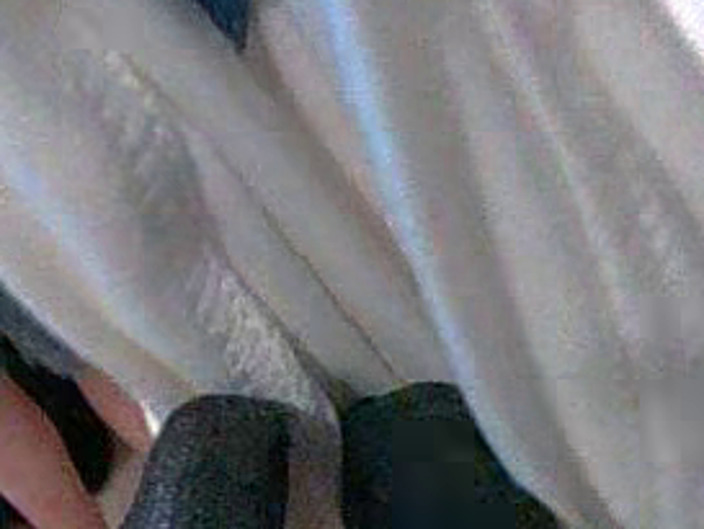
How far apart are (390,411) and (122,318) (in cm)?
2.5

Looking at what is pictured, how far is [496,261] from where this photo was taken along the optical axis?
8.9 centimetres

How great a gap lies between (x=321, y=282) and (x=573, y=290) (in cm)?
2.2

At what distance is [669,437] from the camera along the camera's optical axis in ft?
0.29

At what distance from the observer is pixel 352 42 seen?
3.42 inches

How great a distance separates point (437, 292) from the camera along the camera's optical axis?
87 millimetres

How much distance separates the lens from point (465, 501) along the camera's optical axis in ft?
0.25

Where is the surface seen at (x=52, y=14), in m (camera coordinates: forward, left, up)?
(0.087, 0.026, 0.021)

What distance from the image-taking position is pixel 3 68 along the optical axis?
0.09 m

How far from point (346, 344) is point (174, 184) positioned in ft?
0.07

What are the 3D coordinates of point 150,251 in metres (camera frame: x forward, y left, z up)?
(0.089, 0.017, 0.001)

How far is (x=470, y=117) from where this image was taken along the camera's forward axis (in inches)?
3.61

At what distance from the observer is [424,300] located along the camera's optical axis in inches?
3.49

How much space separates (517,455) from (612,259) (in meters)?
0.02

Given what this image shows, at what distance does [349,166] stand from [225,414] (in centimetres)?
2.4

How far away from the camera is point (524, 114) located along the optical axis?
0.09 m

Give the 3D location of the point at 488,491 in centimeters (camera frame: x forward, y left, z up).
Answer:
(7.7, -1.0, -1.7)
